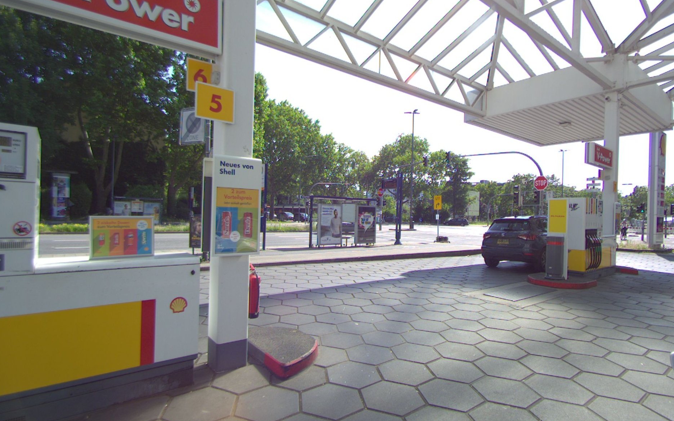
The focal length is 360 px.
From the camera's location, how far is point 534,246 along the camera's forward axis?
31.2 feet

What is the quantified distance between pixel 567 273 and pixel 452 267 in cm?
271

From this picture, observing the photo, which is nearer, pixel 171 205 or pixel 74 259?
pixel 74 259

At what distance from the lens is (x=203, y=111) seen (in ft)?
10.1

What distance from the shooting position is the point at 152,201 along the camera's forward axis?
3202cm

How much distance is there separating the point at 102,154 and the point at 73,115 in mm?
4889

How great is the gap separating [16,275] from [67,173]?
126ft

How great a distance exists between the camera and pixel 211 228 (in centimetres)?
312

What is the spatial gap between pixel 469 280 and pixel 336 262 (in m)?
3.66

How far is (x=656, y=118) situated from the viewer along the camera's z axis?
1255 centimetres

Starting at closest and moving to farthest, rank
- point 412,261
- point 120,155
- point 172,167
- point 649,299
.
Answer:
point 649,299, point 412,261, point 172,167, point 120,155

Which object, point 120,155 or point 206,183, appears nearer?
point 206,183

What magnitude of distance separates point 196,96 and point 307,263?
23.5ft

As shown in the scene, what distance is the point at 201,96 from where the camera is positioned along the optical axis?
3.07 metres

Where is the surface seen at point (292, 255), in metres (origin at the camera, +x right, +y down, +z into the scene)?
(-1.49, 1.45, 11.98)

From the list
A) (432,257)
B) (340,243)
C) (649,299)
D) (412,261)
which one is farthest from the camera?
(340,243)

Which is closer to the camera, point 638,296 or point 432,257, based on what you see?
point 638,296

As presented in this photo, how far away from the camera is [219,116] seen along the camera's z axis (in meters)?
3.18

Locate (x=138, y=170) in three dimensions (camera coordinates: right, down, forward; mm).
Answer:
(-23274, -4529, 42173)

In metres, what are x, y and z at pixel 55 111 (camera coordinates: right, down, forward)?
(-24.36, -8.23, 31.23)

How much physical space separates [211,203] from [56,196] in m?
37.5

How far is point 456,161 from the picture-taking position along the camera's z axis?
72.2m

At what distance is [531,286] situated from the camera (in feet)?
24.2
